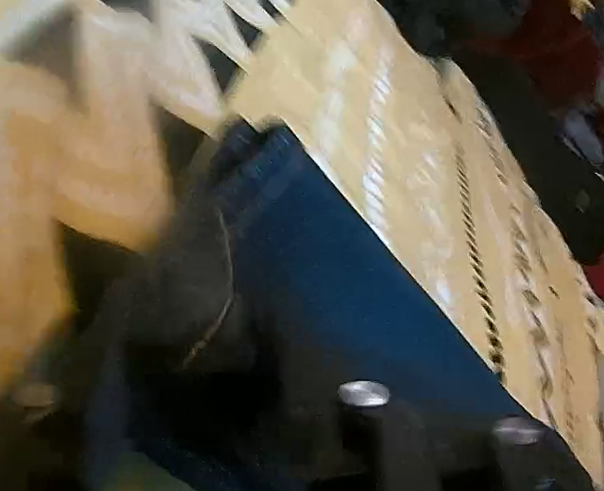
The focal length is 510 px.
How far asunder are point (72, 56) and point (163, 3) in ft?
0.285

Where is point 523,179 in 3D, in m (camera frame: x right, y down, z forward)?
(0.571, -0.148, 1.206)

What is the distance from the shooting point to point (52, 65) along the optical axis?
0.485 ft

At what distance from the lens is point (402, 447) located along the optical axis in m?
0.070

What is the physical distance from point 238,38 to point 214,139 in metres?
0.101

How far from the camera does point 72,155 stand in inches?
5.63

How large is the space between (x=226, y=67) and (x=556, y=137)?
125.0 centimetres

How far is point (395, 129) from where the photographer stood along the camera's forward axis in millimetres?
469

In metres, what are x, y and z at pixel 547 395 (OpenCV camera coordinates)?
(0.297, 0.185, 0.542)

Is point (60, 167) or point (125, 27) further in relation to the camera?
point (125, 27)

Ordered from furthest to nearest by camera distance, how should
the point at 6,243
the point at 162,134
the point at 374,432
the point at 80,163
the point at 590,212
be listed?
the point at 590,212
the point at 162,134
the point at 80,163
the point at 6,243
the point at 374,432

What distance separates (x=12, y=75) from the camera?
13.1 cm

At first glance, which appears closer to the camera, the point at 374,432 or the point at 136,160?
the point at 374,432

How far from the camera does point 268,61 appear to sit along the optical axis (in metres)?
0.304

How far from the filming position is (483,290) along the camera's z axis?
0.473 m

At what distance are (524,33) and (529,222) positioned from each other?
97.5 cm

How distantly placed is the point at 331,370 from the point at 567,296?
1.050 metres

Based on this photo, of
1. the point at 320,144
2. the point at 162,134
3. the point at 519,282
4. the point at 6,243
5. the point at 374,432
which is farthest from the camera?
the point at 519,282

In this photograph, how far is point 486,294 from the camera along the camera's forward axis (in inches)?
18.77

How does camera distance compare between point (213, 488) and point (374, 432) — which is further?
point (213, 488)

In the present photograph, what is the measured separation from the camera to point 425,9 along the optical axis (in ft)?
2.515

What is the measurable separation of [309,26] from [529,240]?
616 millimetres

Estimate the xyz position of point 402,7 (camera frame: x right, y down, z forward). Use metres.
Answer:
(0.180, -0.382, 0.768)
